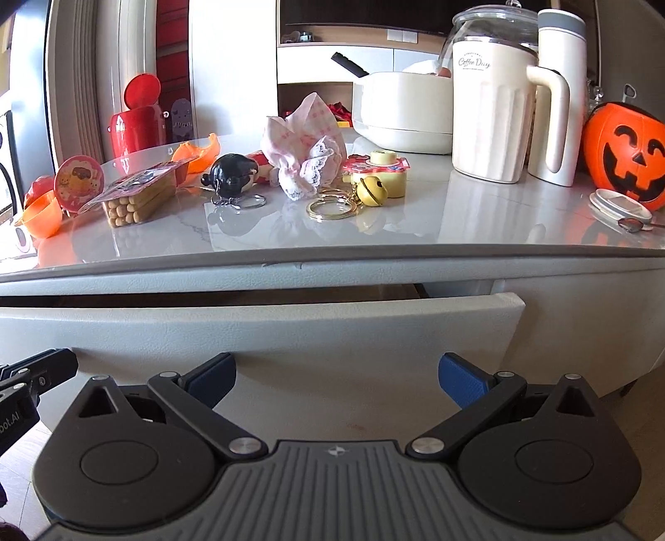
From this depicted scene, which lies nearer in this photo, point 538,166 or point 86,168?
point 86,168

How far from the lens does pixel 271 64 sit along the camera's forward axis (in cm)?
120.1

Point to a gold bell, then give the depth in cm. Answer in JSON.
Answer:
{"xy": [373, 190], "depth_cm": 17.9}

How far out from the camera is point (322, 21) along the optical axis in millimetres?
1188

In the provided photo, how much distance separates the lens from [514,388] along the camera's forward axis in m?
0.075

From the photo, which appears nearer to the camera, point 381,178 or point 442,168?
point 381,178

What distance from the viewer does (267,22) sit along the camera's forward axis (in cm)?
106.5

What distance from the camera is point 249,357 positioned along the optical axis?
12.2 cm

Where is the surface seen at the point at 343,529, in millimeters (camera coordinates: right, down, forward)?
(1, 39, 37)

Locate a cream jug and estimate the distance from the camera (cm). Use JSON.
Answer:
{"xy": [491, 108], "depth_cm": 21.9}

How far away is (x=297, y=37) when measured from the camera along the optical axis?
1251 mm

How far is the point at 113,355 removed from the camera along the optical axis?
0.382 feet

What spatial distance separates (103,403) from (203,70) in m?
1.615

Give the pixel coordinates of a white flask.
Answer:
(576,76)

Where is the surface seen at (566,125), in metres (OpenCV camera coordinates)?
(0.197, -0.133, 0.187)

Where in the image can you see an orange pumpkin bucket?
[624, 154]

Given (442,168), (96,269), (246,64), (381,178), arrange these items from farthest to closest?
(246,64) → (442,168) → (381,178) → (96,269)

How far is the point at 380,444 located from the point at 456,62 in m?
0.309

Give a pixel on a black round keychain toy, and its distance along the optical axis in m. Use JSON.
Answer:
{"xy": [233, 175], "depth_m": 0.193}

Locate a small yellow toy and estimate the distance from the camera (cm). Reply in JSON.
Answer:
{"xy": [385, 171], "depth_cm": 19.5}

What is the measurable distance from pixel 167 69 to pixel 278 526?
2.154m

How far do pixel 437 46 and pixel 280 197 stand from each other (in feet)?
6.062

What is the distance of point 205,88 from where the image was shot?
121.0cm
